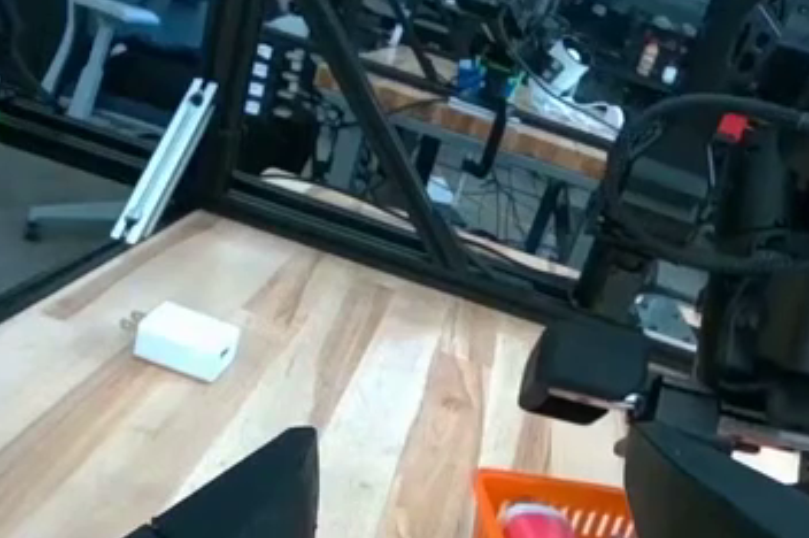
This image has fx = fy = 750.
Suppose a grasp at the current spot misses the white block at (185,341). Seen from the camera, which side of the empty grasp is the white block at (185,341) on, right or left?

left

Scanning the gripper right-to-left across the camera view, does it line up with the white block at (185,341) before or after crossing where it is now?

after

